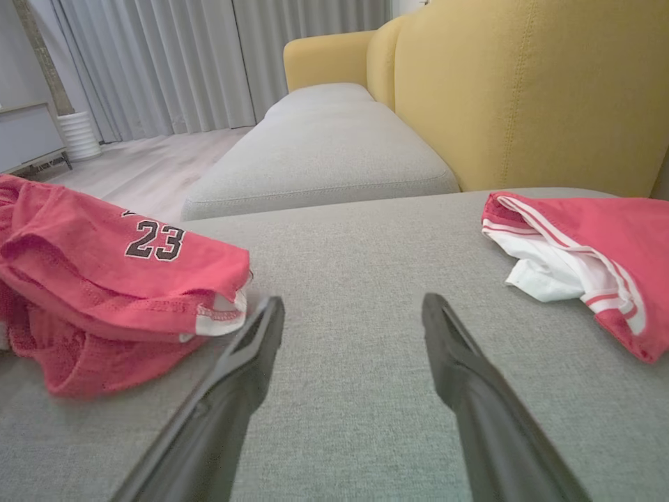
- In terms of depth, which comes first from the camera: point (574, 379) or point (162, 17)? Reply in plain English.
- Point (574, 379) is nearer the lens.
- Depth estimate for point (63, 289), please. Use centimetres. A rough figure will do. Reply in plain English.
- It's about 20 cm away.
- Of point (440, 170) and point (196, 91), which is a longer way from the camera? Reply in plain English.
- Point (196, 91) is more distant.
- What's the distance to point (137, 71) from the camera position, in centimetres? A rough figure will do. Reply in plain English.
- Approximately 358 cm.
- How far away does point (380, 313) sit from the point where this was shot, in centimetres? A rough figure will do. Reply in plain English.
- The depth is 25 cm.
